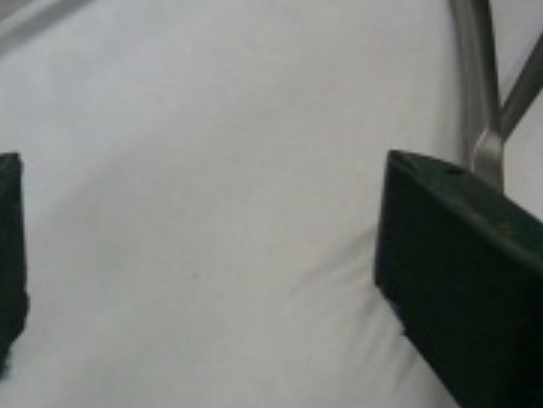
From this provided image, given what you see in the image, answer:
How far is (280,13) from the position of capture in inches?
9.74

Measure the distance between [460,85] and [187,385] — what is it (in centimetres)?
15.9

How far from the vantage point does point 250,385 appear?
181 millimetres

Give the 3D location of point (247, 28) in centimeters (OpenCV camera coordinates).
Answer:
(-0.9, -6.5, 23.9)

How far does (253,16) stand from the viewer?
24.2 centimetres

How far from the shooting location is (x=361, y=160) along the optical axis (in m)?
0.229

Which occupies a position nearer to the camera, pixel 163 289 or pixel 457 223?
pixel 457 223

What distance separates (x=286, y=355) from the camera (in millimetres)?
188

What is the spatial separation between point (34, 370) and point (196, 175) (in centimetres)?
7.6

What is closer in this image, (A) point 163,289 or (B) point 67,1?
(A) point 163,289

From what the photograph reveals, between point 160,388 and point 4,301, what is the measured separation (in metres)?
0.093

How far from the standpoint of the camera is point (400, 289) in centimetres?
10.4

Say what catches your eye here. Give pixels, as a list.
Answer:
- spoon (484, 160)

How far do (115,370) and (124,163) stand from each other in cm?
6.2

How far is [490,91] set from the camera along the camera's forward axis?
253 millimetres

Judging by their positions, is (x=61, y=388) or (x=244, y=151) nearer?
(x=61, y=388)

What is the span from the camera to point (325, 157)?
0.736ft

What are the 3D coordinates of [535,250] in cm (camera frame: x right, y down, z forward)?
(2.8, 0.5, 7.8)
